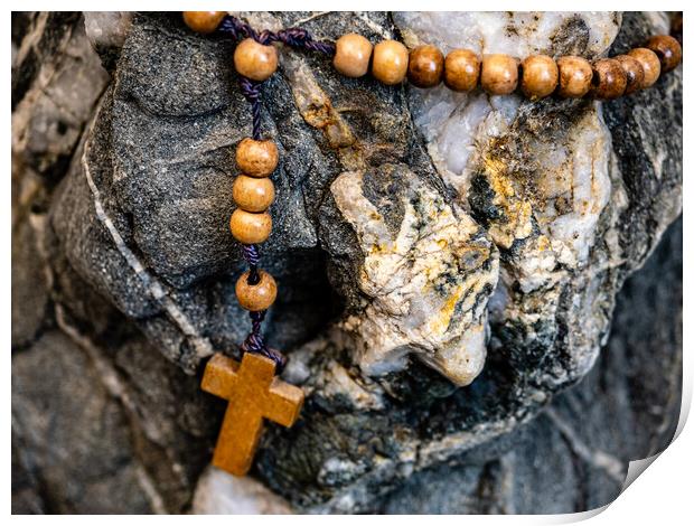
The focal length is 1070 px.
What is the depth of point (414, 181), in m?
0.20
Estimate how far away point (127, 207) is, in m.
0.20
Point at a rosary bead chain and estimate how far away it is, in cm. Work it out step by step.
Location: (392, 72)
Opposite edges: (237, 159), (674, 38)
Size in the image = sqrt((674 - 237)^2 + (159 - 38)^2) = 453 px
Physical size ≈ 8.2 cm
Depth = focal length * physical size / size in the image = 1070 * 8.2 / 453 = 19.4 cm
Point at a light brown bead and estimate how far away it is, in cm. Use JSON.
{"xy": [390, 62], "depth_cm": 19.0}
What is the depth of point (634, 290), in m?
0.25
